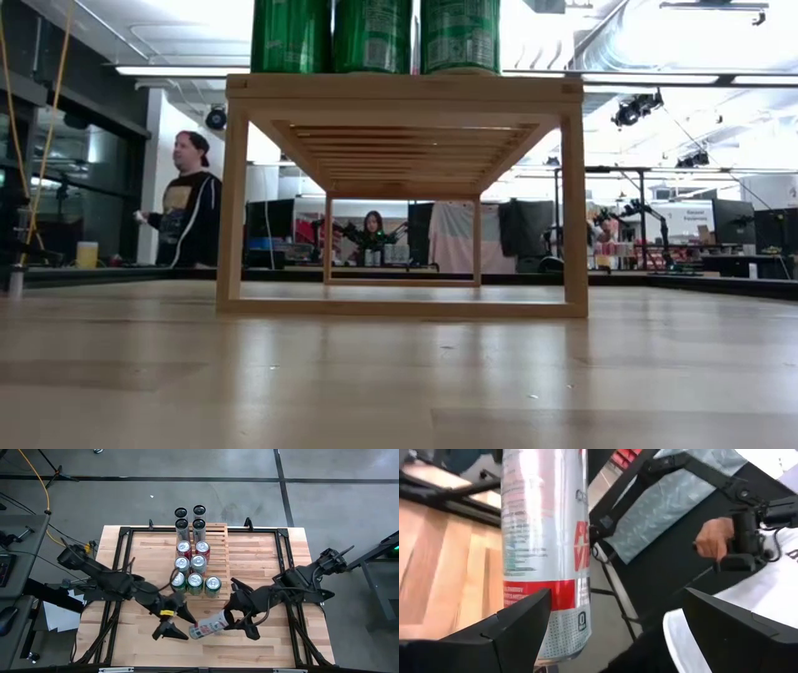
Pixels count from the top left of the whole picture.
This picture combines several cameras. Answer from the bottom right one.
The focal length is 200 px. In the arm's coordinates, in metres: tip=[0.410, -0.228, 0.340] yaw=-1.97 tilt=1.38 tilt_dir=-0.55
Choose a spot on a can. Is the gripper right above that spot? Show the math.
Can: pixel (545, 542)
Spot straight below the gripper: (572, 638)
Gap right in the picture ≈ -0.045 m
Gap up in the picture ≈ 0.030 m
Picture right, in the arm's axes = (cos(yaw), sin(yaw)) = (cos(-1.97), sin(-1.97)) = (-0.389, -0.921)
Picture up, in the arm's axes = (-sin(yaw), cos(yaw)) = (0.921, -0.389)
Move = gap right * picture right + gap up * picture up = -0.045 * (-0.389, -0.921) + 0.030 * (0.921, -0.389) = (0.045, 0.030) m
Goal = tip + move = (0.410, -0.228) + (0.045, 0.030) = (0.455, -0.198) m
Length of the move = sqrt(0.045^2 + 0.030^2) = 0.054 m
Lined up (within 0.02 m)? 0.054 >= 0.02, so no
